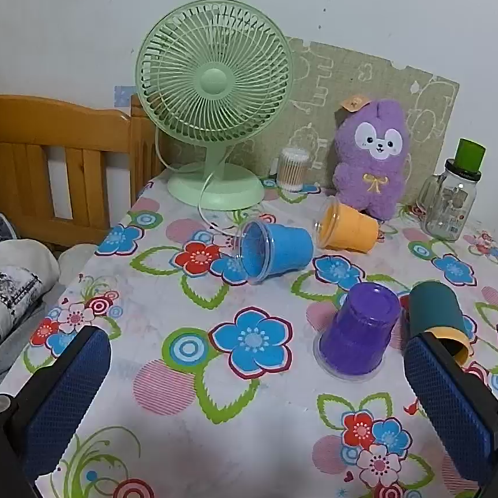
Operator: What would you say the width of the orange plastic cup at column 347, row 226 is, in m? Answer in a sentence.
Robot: The span of the orange plastic cup at column 347, row 226 from edge to edge is 0.062 meters.
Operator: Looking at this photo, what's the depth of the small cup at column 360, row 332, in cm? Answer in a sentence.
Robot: Looking through the camera, the small cup at column 360, row 332 is about 29.7 centimeters away.
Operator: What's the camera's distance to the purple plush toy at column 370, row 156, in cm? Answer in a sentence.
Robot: The purple plush toy at column 370, row 156 appears at a camera distance of 59.3 centimeters.
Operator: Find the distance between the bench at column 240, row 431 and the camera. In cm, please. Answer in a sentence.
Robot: Relative to the camera, the bench at column 240, row 431 sits at a depth of 26.1 centimeters.
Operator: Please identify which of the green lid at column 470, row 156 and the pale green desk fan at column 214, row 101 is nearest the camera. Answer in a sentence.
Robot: Of the green lid at column 470, row 156 and the pale green desk fan at column 214, row 101, nearest the camera position is the pale green desk fan.
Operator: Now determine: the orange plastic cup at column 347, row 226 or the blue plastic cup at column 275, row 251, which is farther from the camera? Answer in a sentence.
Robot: Of the orange plastic cup at column 347, row 226 and the blue plastic cup at column 275, row 251, the camera is farther from the orange plastic cup.
